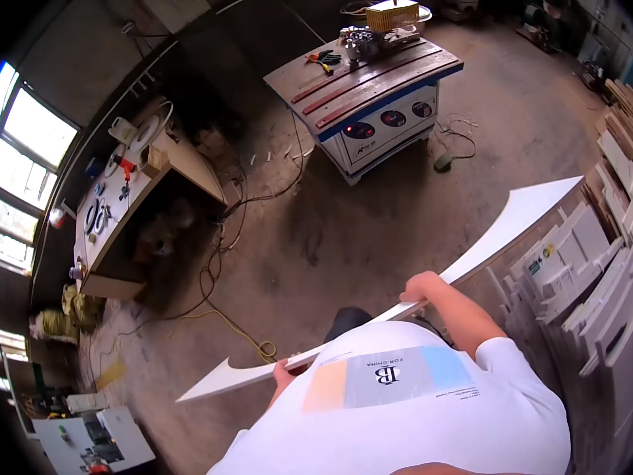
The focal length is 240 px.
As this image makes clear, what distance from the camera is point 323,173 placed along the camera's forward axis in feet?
5.882

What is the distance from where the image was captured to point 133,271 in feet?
6.503

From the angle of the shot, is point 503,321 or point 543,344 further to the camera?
point 503,321

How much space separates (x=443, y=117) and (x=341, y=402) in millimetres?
2185

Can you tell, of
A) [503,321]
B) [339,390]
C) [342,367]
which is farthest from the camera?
[503,321]

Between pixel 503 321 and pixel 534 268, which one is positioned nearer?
pixel 534 268

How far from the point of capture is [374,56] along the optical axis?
3.479 feet

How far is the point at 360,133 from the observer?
1186mm

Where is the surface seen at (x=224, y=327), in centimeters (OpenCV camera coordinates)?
(-71.4, 68.3, 169.0)

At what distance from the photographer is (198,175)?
1678 millimetres

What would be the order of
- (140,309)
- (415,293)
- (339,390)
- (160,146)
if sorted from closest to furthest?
(339,390) → (415,293) → (160,146) → (140,309)

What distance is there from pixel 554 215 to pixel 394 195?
124.1cm

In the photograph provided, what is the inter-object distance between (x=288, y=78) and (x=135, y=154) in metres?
1.177

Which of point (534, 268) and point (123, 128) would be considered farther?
point (123, 128)

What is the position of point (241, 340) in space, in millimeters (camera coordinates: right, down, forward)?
(-565, 757, 1622)

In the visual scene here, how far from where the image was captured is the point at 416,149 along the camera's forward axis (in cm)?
168.4

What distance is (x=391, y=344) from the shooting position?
0.327 m

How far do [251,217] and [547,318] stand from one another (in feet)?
6.705

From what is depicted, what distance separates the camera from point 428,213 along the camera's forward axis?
1.530 m

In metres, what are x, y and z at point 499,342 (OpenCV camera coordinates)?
(0.304, 0.178, 0.293)

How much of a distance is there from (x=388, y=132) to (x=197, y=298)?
6.197ft

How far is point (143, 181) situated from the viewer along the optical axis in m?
1.302

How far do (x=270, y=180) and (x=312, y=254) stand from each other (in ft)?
2.420
